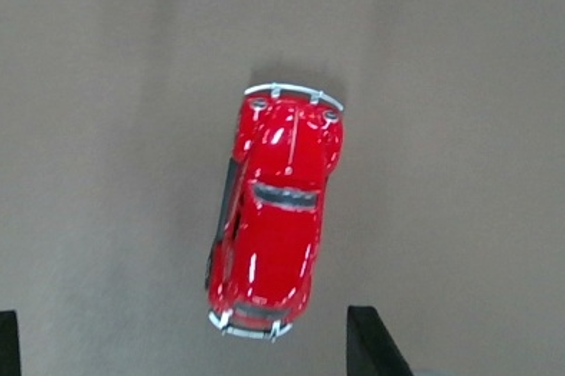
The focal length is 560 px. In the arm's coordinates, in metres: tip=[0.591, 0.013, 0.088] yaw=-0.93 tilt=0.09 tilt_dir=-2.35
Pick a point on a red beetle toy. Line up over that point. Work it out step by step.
Red beetle toy: pixel (291, 125)
Where the gripper would land: (195, 208)
Gap right in the image ~ 0.042 m
Gap up in the image ~ 0.042 m
Image right, in the arm's axes = (cos(yaw), sin(yaw)) = (cos(-0.93), sin(-0.93)) = (0.598, -0.802)
Image up, in the arm's axes = (-sin(yaw), cos(yaw)) = (0.802, 0.598)
Move = gap right * image right + gap up * image up = 0.042 * (0.598, -0.802) + 0.042 * (0.802, 0.598) = (0.059, -0.009) m
Goal = tip + move = (0.591, 0.013) + (0.059, -0.009) = (0.650, 0.004) m
Distance to move = sqrt(0.059**2 + (-0.009)**2) = 0.060 m
Lined up already (within 0.02 m)? 0.060 >= 0.02, so no
